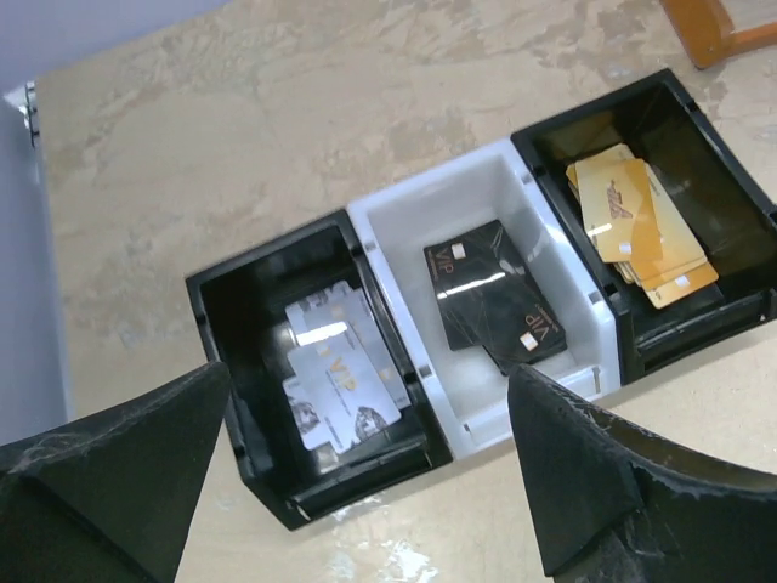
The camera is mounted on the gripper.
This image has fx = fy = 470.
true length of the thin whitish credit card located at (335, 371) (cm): 8.0
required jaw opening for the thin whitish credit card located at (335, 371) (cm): 5.1
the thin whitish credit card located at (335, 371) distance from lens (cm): 35.6
